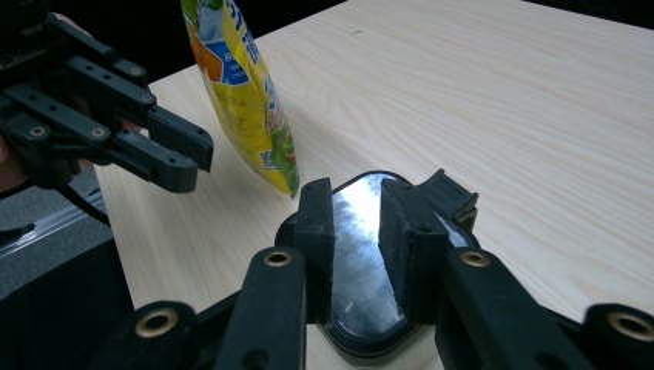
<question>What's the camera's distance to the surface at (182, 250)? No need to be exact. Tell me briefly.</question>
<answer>27 cm.</answer>
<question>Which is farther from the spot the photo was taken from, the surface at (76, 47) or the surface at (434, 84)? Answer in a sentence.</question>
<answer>The surface at (434, 84) is deeper.</answer>
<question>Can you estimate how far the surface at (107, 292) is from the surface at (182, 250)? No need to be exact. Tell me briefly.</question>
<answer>14 cm</answer>
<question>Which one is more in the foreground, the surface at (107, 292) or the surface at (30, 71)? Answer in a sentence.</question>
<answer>The closer one is the surface at (30, 71).</answer>
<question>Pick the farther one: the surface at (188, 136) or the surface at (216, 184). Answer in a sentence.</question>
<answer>The surface at (216, 184) lies farther out.</answer>
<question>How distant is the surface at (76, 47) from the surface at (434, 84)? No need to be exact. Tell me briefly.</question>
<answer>32 cm</answer>
